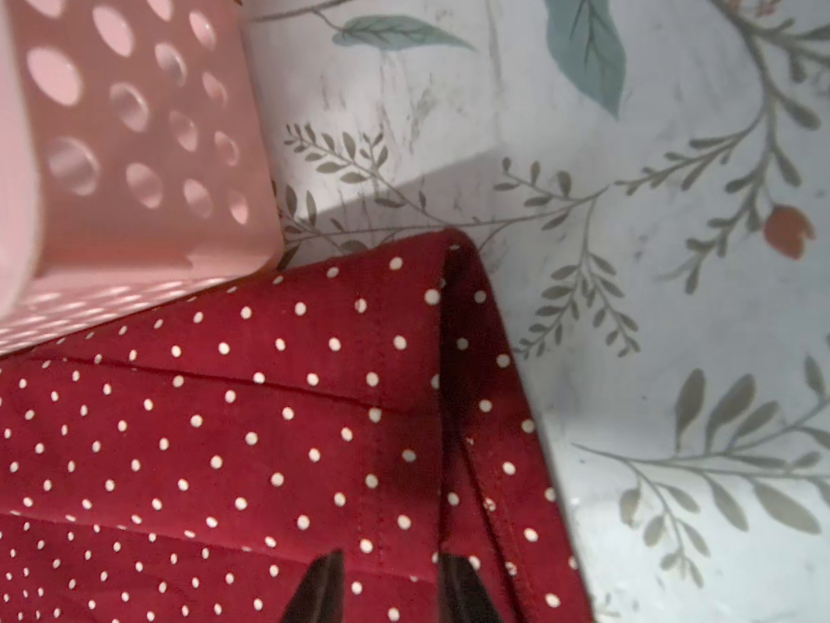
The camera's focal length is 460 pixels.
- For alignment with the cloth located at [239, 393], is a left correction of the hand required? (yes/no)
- yes
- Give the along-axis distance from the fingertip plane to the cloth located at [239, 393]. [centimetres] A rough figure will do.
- 5 centimetres
